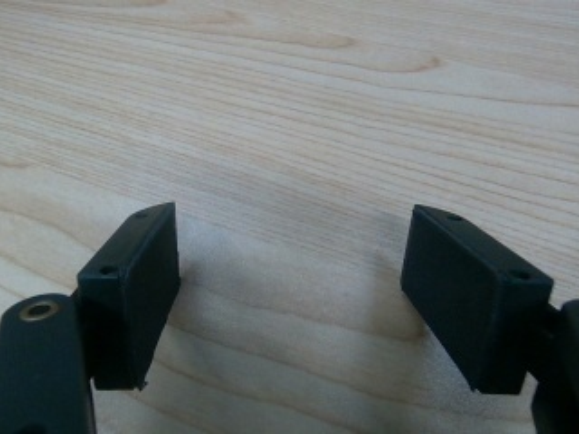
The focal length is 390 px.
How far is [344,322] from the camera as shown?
0.352 feet

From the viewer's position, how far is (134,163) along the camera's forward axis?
12.7cm

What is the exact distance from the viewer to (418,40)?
16.6 cm

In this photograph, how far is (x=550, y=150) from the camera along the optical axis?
142 mm

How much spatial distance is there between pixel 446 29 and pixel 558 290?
11.3 centimetres

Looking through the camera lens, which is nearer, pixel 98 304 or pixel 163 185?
pixel 98 304

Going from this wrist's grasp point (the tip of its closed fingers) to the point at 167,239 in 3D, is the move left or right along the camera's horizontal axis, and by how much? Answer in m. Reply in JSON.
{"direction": "left", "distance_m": 0.025}

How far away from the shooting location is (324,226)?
121 millimetres

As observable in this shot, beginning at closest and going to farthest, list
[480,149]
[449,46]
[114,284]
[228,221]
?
[114,284] → [228,221] → [480,149] → [449,46]

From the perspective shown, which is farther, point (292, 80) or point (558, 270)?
point (292, 80)

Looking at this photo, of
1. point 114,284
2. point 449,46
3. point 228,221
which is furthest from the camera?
point 449,46

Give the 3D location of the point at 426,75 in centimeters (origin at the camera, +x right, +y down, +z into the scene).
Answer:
(5.2, -5.5, 15.6)

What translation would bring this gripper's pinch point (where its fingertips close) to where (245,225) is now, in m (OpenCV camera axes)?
(-0.012, -0.004, 0.006)

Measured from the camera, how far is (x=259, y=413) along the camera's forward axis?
0.095 m

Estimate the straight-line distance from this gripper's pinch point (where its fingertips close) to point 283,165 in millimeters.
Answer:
30

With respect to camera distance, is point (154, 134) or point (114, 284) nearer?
point (114, 284)

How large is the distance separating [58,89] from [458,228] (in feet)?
0.470

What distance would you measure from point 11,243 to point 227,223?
6.5 cm

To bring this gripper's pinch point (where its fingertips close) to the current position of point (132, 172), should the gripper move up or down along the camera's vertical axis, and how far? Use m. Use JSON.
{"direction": "up", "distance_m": 0.021}

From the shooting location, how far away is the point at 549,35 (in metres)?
0.172

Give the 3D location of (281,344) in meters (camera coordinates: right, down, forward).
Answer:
(-0.002, 0.033, 0.103)

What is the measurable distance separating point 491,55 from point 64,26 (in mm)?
177

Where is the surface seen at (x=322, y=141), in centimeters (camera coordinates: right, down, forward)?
(1.1, -2.6, 13.7)

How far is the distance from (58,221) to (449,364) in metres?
0.118

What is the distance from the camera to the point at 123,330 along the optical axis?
6.3 centimetres

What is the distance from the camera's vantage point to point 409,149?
0.453 feet

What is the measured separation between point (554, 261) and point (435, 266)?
59 millimetres
